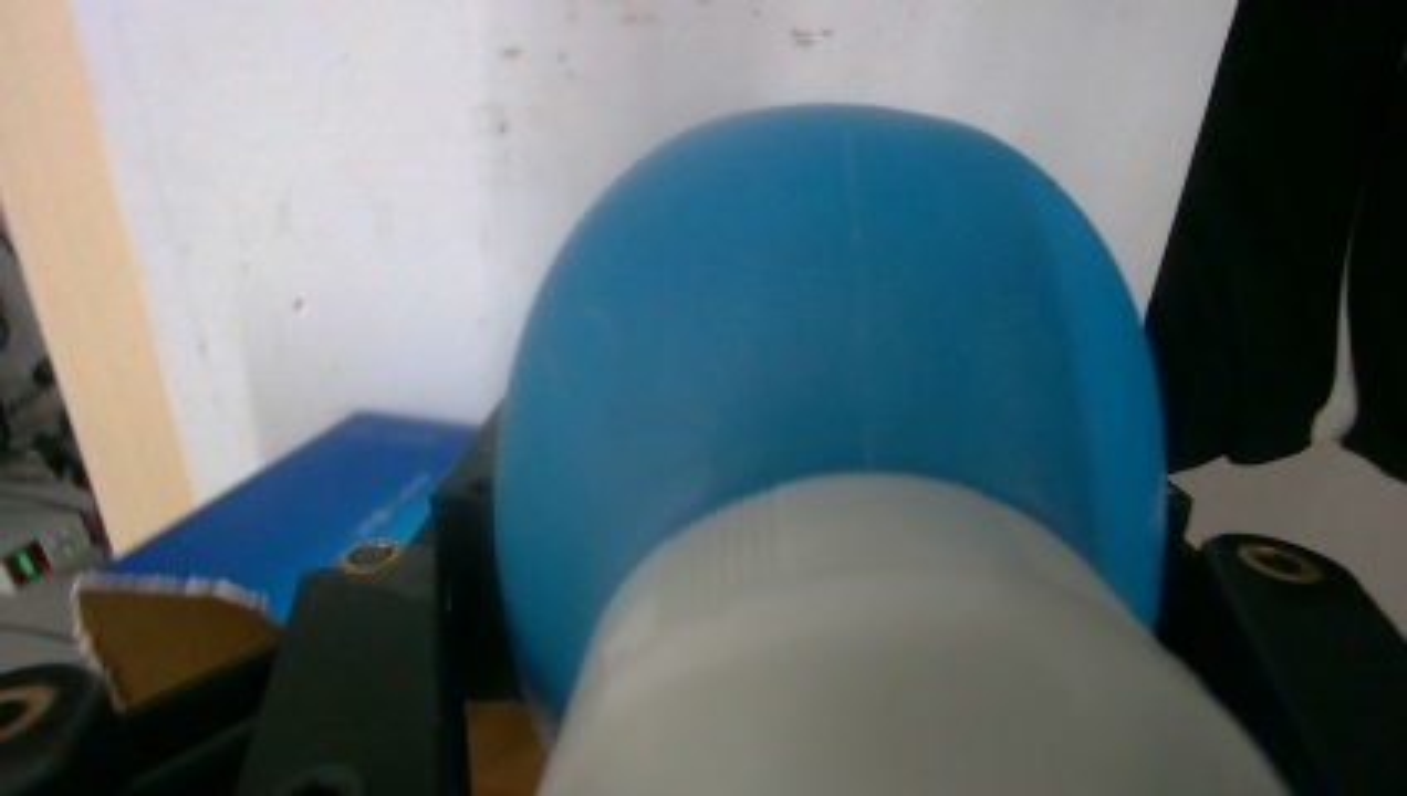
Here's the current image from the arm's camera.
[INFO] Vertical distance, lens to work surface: 13.1 inches
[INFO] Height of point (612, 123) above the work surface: 0.0 inches
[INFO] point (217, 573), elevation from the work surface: 5.8 inches
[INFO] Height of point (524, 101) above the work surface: 0.0 inches
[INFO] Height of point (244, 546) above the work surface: 5.1 inches
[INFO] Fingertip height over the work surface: 9.0 inches
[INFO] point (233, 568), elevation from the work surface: 5.7 inches
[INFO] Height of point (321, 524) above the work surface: 4.3 inches
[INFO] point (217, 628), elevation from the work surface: 4.7 inches
